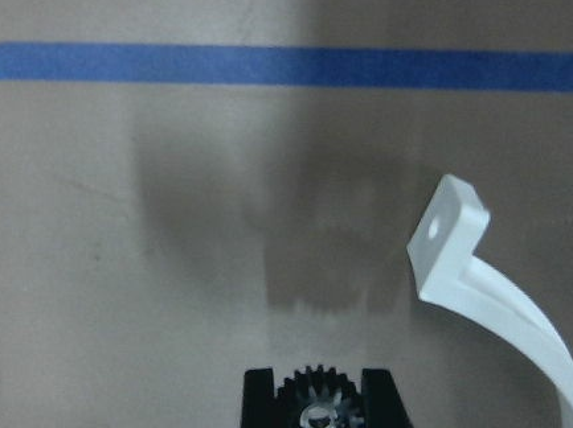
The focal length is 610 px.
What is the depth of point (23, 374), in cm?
19.2
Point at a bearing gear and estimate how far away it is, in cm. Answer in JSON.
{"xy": [316, 402], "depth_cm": 14.0}
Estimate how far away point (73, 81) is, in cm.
16.1
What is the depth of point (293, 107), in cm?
16.0
